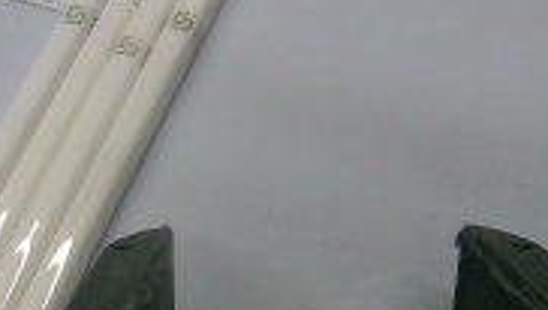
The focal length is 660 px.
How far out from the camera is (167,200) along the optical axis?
0.403 ft

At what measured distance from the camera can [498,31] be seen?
0.484 ft

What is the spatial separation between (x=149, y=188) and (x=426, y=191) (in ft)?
0.17

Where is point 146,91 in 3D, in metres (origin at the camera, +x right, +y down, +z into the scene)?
(-0.025, -0.012, 0.132)

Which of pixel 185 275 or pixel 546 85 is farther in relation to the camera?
pixel 546 85

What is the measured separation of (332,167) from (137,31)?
0.165ft

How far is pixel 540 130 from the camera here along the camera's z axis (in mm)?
132

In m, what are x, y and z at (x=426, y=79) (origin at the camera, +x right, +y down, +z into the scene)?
(0.031, -0.015, 0.140)

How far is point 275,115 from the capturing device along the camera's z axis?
0.13 m

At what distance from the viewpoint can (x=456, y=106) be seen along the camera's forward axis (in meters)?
0.14

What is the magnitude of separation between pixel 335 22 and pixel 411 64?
2.0 cm

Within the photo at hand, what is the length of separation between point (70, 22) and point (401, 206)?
3.09 inches

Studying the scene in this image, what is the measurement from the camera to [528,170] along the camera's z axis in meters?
0.13

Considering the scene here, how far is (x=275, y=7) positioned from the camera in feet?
0.50

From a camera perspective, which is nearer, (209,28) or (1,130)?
(1,130)

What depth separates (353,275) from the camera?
0.374 feet

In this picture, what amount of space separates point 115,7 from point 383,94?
0.06 m

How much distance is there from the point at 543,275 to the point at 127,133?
0.08 metres

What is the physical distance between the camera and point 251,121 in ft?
0.44

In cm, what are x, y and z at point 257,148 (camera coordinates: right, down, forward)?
(-0.3, -0.1, 13.0)
